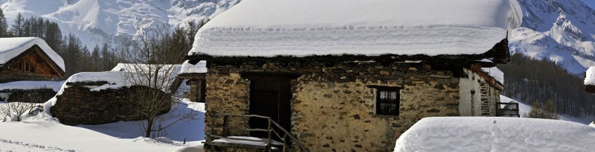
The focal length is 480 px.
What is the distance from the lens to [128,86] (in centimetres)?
2044

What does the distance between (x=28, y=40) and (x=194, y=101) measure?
997cm

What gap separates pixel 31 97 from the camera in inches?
882

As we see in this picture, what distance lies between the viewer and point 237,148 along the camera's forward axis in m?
11.2

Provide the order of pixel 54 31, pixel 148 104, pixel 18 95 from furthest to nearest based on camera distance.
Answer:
1. pixel 54 31
2. pixel 18 95
3. pixel 148 104

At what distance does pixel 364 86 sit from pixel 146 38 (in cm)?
1270

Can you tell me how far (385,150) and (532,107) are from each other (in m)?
74.6

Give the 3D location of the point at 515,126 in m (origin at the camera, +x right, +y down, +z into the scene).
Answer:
(2.63, 0.60, 5.82)

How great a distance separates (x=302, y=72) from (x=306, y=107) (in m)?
0.81

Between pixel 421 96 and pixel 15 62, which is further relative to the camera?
pixel 15 62

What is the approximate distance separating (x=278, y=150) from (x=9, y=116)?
14.0 m

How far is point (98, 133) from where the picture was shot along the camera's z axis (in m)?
17.4

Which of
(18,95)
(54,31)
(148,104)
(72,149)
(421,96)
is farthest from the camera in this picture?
(54,31)

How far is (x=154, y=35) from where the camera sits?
25078mm

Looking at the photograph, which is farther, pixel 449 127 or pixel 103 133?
pixel 103 133

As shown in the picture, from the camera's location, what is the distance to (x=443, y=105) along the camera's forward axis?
10039 millimetres

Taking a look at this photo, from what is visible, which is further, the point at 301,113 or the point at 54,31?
the point at 54,31

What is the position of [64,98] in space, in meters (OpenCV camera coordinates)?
(-9.53, 0.92, 19.75)

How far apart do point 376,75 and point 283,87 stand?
2690 millimetres

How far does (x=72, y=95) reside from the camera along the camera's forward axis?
64.6 ft

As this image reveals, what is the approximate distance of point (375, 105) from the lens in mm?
10609

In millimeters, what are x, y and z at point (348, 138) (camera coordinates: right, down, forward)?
(1136, 1391, 10758)

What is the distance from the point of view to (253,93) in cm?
1211
